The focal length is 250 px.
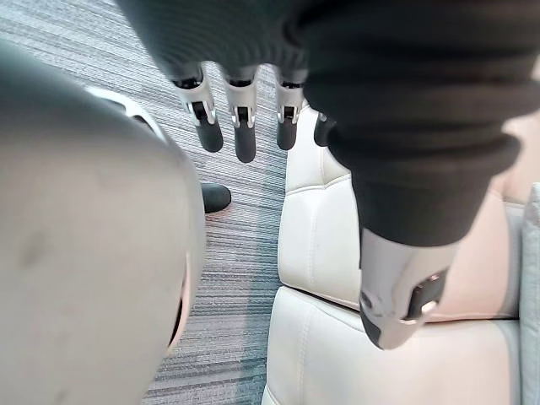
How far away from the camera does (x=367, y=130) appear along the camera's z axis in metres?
0.05

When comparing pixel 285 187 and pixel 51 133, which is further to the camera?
pixel 285 187

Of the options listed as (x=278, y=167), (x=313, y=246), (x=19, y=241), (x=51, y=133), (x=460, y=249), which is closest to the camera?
(x=19, y=241)

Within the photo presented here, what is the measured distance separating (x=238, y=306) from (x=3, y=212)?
1.792 feet

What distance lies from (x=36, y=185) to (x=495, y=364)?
0.48 metres

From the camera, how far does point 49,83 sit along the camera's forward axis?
9.4 cm

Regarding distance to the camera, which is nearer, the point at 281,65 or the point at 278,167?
the point at 281,65

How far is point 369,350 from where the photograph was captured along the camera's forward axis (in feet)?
1.09

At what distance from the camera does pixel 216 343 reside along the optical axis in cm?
55.2

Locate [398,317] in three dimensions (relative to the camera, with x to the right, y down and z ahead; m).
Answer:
(0.037, 0.033, 0.078)

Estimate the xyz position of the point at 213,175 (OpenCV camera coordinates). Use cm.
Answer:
(-14.6, -7.7, 58.1)

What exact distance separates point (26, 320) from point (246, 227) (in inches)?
21.68

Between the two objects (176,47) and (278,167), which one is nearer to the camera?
(176,47)

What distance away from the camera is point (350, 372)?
1.127 feet

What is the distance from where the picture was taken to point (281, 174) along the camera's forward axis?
0.67 meters

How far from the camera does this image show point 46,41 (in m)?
0.47

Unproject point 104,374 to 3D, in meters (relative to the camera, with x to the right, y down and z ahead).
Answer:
(-0.056, 0.053, 0.082)

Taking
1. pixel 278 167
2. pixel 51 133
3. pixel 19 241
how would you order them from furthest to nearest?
pixel 278 167 → pixel 51 133 → pixel 19 241

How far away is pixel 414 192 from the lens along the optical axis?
5.5 centimetres

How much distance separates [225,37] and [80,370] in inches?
3.98

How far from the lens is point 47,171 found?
0.09 metres

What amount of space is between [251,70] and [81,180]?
0.08 m

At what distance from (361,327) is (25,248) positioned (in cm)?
37.3
